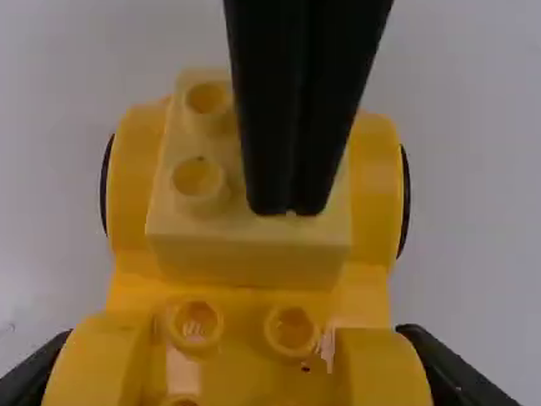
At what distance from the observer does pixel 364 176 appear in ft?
0.298

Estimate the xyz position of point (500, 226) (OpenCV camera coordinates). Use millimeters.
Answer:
(57, 6, 125)

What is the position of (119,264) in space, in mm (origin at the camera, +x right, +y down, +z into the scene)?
(-30, 12, 94)

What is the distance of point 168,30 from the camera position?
15.6 cm

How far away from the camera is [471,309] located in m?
0.114

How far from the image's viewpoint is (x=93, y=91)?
14.1 cm

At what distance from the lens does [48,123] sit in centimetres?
13.5

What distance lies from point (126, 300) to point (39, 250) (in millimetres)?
38

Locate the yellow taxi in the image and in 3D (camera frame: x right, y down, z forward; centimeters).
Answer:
[96,397], at (-2.5, 2.7, 6.8)

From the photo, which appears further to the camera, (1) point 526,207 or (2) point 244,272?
(1) point 526,207

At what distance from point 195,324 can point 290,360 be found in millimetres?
18

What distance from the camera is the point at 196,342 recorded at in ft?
0.278

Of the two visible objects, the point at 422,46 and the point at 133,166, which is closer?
the point at 133,166

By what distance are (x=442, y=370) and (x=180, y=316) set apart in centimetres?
4.3

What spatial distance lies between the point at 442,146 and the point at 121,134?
0.289 ft

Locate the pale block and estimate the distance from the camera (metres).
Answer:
(246,255), 0.080 metres

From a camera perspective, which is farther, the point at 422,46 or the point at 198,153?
the point at 422,46

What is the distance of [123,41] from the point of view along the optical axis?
0.500ft

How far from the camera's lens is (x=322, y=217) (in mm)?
78
